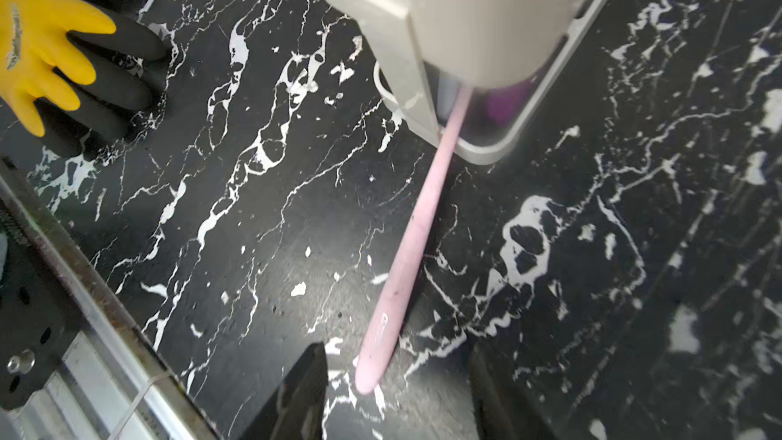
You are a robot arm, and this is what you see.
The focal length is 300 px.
Need the left-right offset of the pink toothbrush wrt the fingertips. Answer in inches. Reply in plain English.
=> Something like 0.3 inches to the left.
Sideways and up-down adjustment to point the claw at the yellow glove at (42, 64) in inches? Reply in plain English.
=> 9.3 inches to the left and 2.7 inches up.
How far is it, along the gripper's heading, from the fingertips to the pink toothbrush in inches? Reply in plain English.
=> 1.6 inches.
I need the approach-axis distance from the fingertips to the yellow glove. Answer in inches. Reply in plain English.
=> Close to 5.7 inches.
